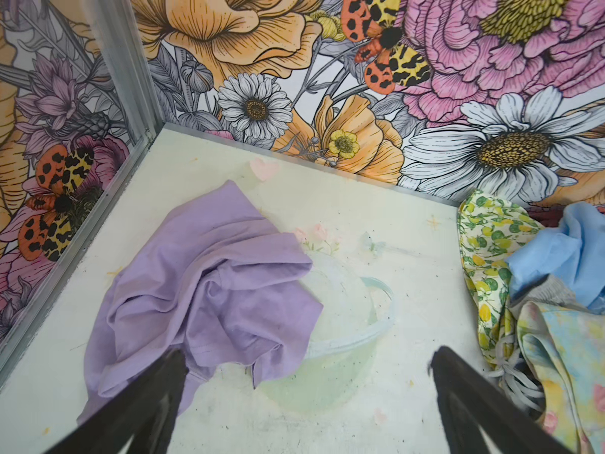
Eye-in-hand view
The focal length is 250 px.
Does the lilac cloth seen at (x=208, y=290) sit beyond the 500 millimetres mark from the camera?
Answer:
Nope.
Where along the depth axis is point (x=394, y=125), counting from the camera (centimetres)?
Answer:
That's 42.5 centimetres.
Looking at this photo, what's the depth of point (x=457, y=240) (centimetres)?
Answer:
47.3 centimetres, roughly.
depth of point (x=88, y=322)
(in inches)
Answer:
11.9 inches.
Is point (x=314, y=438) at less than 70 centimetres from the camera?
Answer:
Yep.
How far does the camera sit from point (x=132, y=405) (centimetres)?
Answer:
6.9 centimetres or so.
